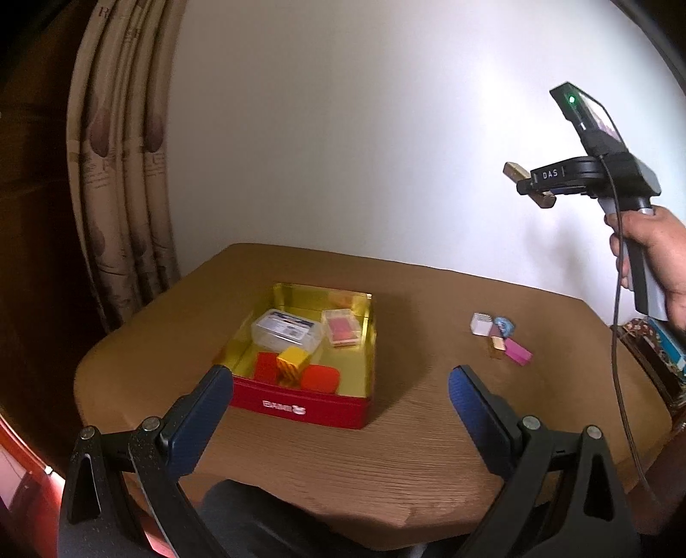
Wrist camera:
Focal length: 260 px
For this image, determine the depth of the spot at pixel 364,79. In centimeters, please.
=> It's about 53.5 cm away.
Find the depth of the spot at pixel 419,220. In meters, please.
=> I'd estimate 0.693 m.
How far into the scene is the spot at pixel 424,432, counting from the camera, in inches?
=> It's 10.8 in away.
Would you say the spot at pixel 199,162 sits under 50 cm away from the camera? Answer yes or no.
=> No
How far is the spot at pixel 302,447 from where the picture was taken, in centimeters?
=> Estimated at 24.4 cm.
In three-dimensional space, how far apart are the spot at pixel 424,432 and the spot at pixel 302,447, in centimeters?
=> Estimated: 14.3 cm.
